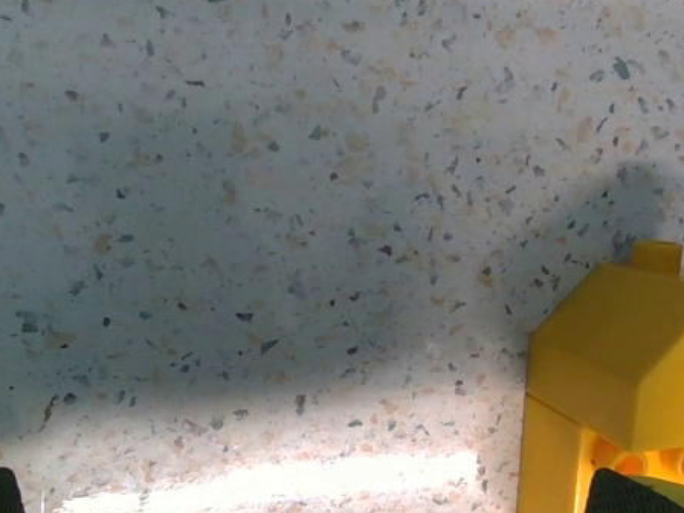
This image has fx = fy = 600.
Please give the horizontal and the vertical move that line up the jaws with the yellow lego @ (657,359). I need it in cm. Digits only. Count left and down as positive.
-6.1, -1.5
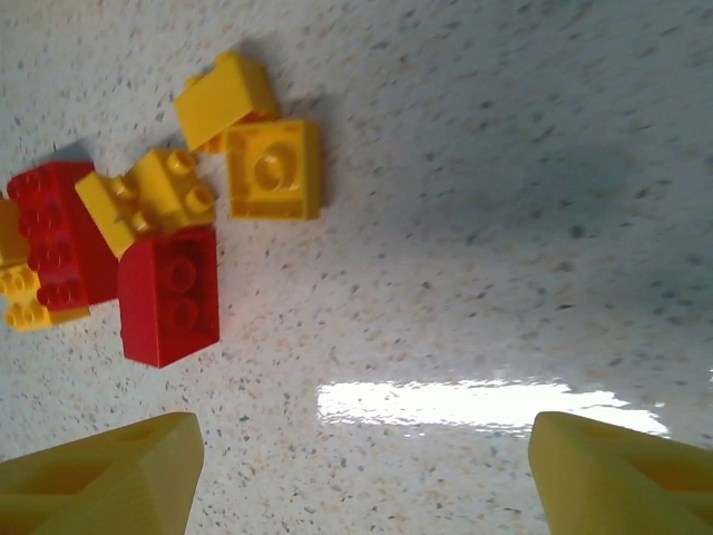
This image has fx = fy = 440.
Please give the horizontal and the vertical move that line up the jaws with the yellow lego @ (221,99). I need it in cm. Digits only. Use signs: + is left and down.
4.7, -6.0
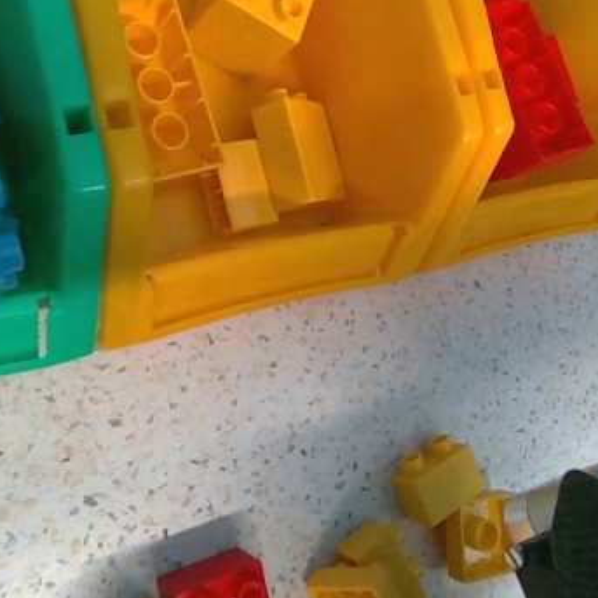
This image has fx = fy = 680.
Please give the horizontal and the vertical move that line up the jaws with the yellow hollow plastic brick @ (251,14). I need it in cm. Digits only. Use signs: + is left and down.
-0.5, -4.4
